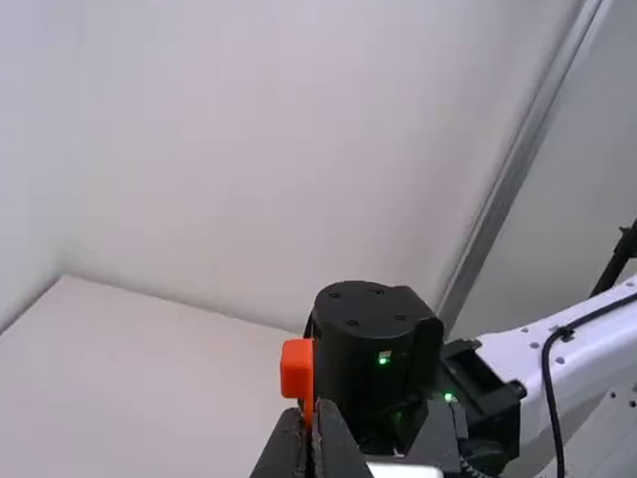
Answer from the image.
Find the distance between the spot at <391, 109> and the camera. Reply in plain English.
Measured from the camera, the spot at <391, 109> is 85.5 centimeters away.
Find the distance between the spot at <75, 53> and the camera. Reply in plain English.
Measured from the camera, the spot at <75, 53> is 79.2 centimeters away.
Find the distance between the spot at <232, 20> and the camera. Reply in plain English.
Measured from the camera, the spot at <232, 20> is 79.2 centimeters away.
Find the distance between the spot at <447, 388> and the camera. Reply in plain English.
Measured from the camera, the spot at <447, 388> is 30.3 centimeters away.
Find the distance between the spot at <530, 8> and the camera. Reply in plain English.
Measured from the camera, the spot at <530, 8> is 80.1 centimeters away.
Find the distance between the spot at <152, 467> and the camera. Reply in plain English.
Measured from the camera, the spot at <152, 467> is 59.0 centimeters away.
